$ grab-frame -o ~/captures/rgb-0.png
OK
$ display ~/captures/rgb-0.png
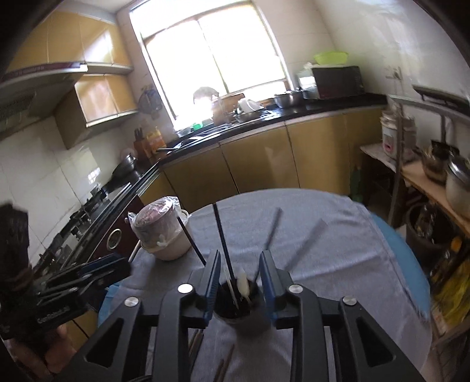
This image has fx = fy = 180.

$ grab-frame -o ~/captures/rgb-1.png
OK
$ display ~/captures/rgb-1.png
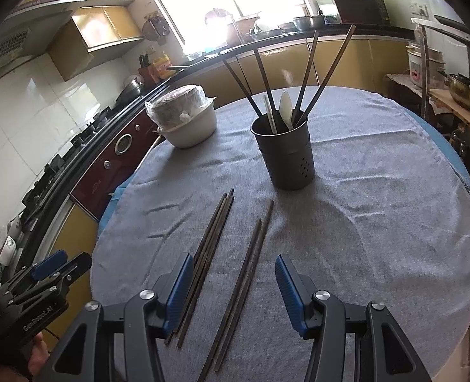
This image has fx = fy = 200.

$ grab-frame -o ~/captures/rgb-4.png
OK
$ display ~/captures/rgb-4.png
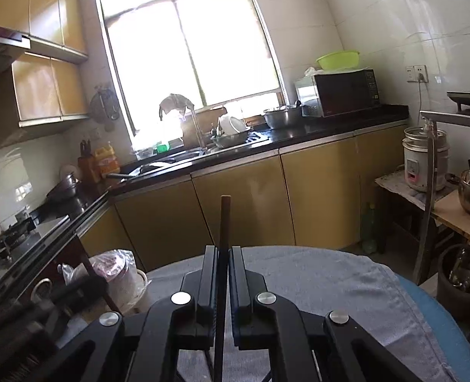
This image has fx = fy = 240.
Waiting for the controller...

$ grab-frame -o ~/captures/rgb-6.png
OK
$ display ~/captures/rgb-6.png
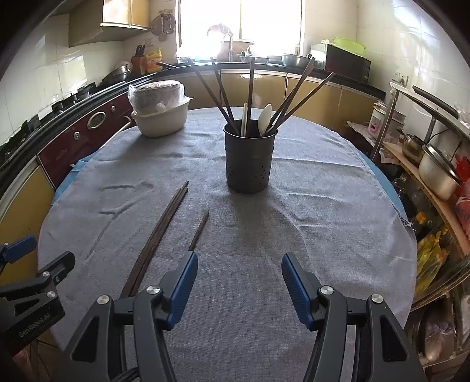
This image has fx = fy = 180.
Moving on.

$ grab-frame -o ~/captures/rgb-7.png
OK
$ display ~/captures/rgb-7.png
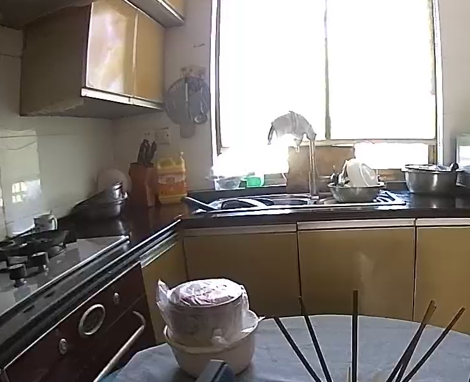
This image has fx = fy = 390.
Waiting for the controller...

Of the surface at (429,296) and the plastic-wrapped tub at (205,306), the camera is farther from the surface at (429,296).
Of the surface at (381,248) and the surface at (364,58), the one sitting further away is the surface at (364,58).
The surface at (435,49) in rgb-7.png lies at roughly 68 inches from the camera.
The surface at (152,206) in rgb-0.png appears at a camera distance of 20 inches.
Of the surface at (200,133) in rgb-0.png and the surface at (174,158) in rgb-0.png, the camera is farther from the surface at (200,133) in rgb-0.png.
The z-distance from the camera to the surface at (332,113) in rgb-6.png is 42 inches.
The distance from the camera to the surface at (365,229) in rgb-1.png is 8 inches.
